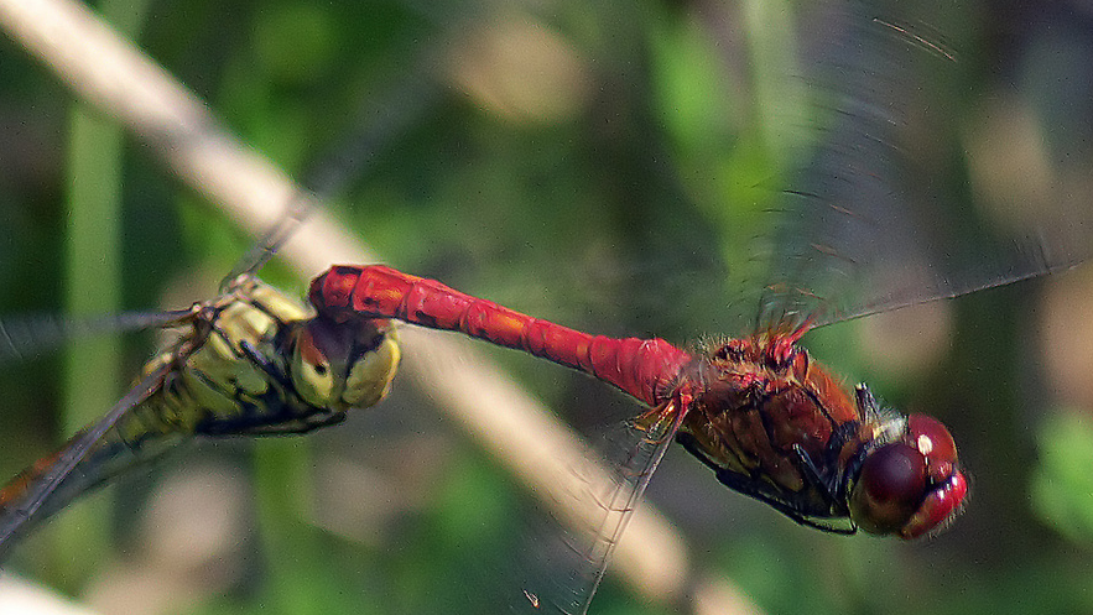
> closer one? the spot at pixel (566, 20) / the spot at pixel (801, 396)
the spot at pixel (801, 396)
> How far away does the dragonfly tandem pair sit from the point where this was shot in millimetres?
about 130 mm
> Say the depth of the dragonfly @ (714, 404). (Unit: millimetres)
about 127 mm
